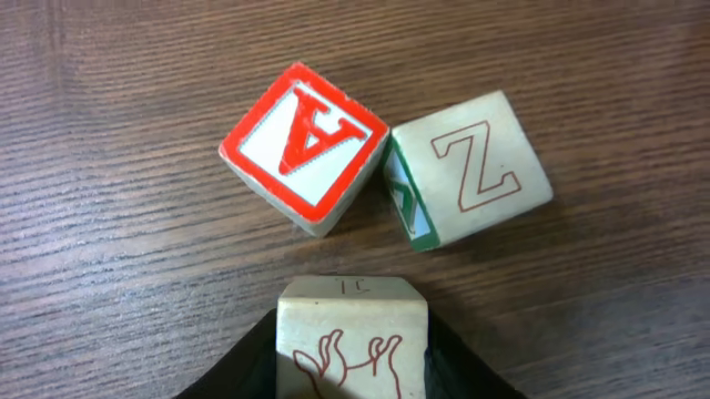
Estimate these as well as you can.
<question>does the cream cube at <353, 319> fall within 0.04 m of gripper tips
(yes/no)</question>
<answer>yes</answer>
